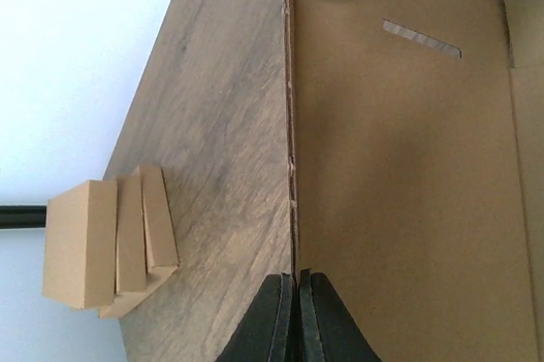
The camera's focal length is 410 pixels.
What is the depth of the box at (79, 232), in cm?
43.0
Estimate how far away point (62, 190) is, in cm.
72.2
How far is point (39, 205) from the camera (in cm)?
72.1
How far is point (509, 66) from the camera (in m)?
0.196
